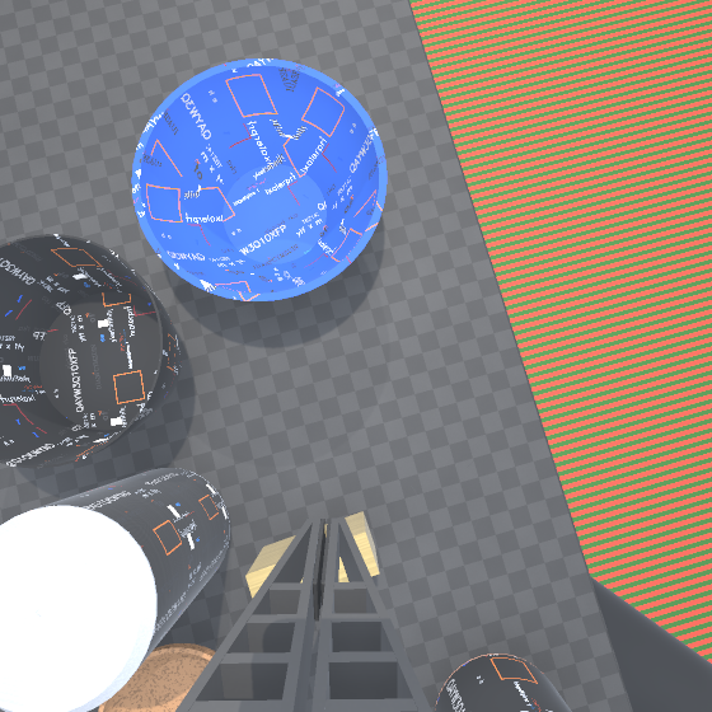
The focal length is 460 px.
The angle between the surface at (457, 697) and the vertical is 0 deg.
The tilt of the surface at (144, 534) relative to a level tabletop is 90 deg.
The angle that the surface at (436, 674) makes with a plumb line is 90 deg.
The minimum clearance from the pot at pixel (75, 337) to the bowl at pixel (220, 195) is 1.3 centimetres.
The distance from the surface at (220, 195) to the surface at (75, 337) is 12.4 centimetres.
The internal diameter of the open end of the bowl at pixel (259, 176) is 12.6 centimetres.
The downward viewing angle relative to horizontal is 84 deg.
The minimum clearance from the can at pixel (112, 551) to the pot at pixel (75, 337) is 1.5 centimetres.
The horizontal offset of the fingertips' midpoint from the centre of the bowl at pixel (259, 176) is 16.1 centimetres.
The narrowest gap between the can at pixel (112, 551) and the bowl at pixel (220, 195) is 9.9 centimetres.
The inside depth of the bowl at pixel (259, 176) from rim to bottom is 4.8 centimetres.
